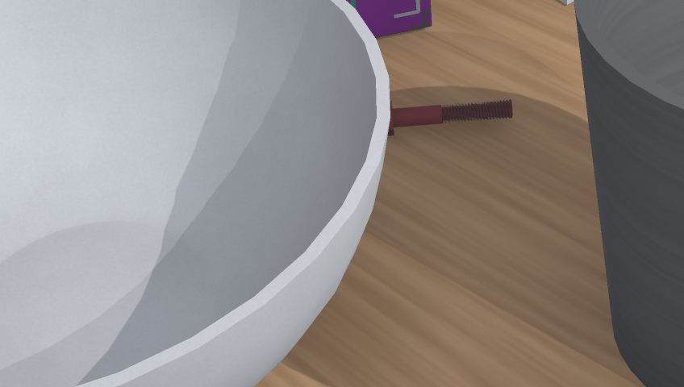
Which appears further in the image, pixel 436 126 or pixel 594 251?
pixel 436 126

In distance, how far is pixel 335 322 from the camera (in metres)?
0.303

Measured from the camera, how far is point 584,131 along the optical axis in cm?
35.0

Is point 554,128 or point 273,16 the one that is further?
point 554,128

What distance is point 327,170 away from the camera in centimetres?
29.9

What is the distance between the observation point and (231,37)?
12.88 inches

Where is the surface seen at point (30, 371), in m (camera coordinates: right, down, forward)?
(-0.079, 0.045, 0.296)

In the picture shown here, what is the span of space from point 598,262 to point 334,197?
0.074m

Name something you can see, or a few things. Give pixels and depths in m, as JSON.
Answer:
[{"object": "bolt", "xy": [447, 114], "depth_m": 0.353}]

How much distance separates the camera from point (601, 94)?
22.5cm

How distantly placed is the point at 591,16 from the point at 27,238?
18.0 centimetres

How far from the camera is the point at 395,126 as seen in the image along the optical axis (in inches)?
13.98

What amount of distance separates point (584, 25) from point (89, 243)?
0.538ft

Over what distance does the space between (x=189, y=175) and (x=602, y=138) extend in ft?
0.460

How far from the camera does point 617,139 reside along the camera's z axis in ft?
0.743

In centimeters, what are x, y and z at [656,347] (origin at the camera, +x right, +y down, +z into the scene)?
(7.1, 3.4, 26.2)

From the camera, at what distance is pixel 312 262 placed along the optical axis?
0.225m

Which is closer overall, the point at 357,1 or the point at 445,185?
the point at 445,185
